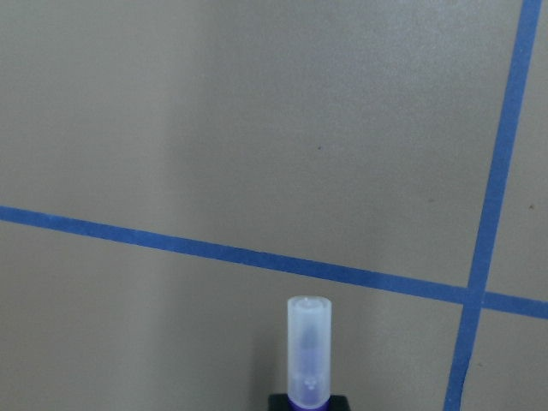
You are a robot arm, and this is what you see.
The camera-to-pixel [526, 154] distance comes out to 8.7 inches.
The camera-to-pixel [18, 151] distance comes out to 10.4 inches.
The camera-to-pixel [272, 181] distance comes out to 9.5 inches.
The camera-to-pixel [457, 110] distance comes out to 8.9 inches.
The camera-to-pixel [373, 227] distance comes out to 9.2 inches.
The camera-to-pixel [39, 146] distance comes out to 10.3 inches.
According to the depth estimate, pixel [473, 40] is 8.7 inches from the camera.
